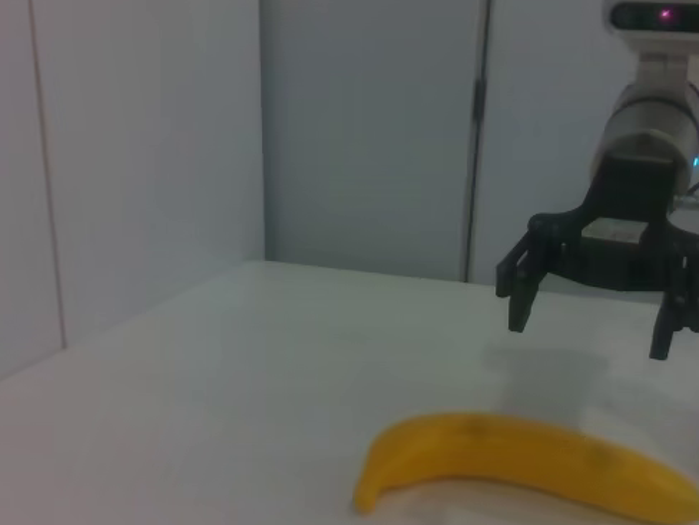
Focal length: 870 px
Prompt: Where along the depth axis is the fruit at pixel <533, 468>, counting from the camera?
Response: About 49.9cm

Prompt: Which is closest to the camera between point <26, 362> and point <651, 224>?
Response: Point <651, 224>

Prompt: Is point <666, 271> farther from the camera than point <484, 273>, or is it the other way around?
Response: Point <484, 273>

Prompt: need distance the fruit at pixel <533, 468> to point <371, 151>
Response: About 51.2cm

Prompt: Which is farther out, point <630, 519> or point <371, 151>?
Response: Point <371, 151>

Prompt: How far is point <227, 365> from me, looking through this camera?
Response: About 67.9cm

Prompt: If you measured straight from point <227, 365> to point <630, 519> with a ruler, what would you get?
Response: About 32.6cm

